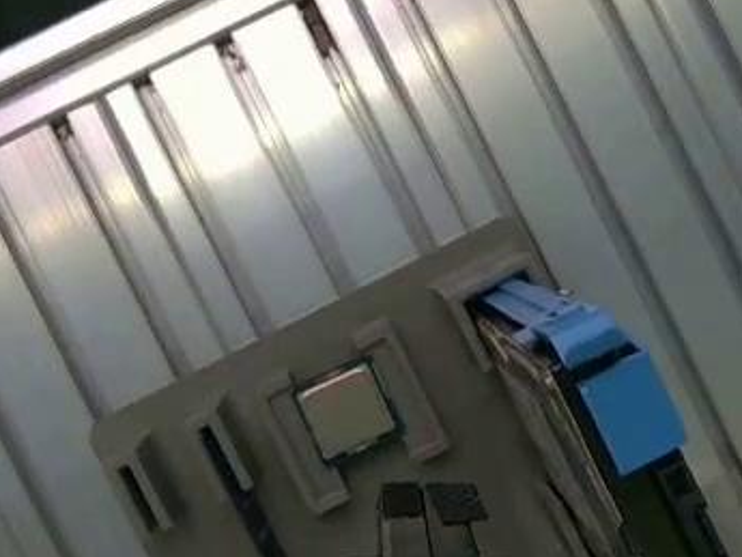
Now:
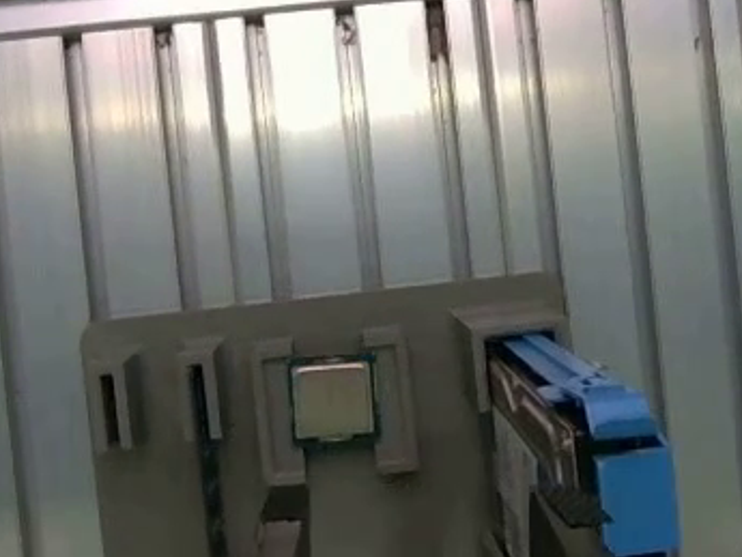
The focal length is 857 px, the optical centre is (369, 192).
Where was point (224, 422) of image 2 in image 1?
[252, 469]
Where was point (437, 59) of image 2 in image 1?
[329, 54]
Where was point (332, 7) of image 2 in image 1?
[210, 42]
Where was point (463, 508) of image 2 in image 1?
[508, 466]
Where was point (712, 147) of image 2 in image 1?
[619, 40]
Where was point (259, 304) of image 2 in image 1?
[246, 346]
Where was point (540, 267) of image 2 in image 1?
[497, 213]
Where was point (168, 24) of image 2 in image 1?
[63, 116]
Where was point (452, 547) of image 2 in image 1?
[512, 506]
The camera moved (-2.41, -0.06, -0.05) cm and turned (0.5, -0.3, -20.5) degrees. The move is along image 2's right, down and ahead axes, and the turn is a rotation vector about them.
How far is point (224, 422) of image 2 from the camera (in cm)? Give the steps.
In image 1: (252, 469)
Lens distortion: small
Without the rotation = (252, 469) rotated by (-0.5, 0.3, 20.5) degrees = (165, 419)
Parallax in x = 165 − 224 = -59 px
Pixels from centre = 165 − 369 = -204 px
Depth = (focal length × move right − pixels from centre × move ahead) ÷ parallax = (857 × (-2.41) − (-204) × (-0.05)) ÷ (-59) = (-2065.37 − 10.2) ÷ (-59) = -2075.57 ÷ (-59) = 35.2 cm
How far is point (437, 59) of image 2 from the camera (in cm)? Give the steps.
In image 1: (329, 54)
Lens distortion: small
Without the rotation = (329, 54) rotated by (-0.5, 0.3, 20.5) degrees = (383, 57)
Parallax in x = 383 − 437 = -54 px
Pixels from centre = 383 − 369 = 14 px
Depth = (focal length × move right − pixels from centre × move ahead) ÷ parallax = (857 × (-2.41) − 14 × (-0.05)) ÷ (-54) = (-2065.37 − (-0.7)) ÷ (-54) = -2064.67 ÷ (-54) = 38.2 cm
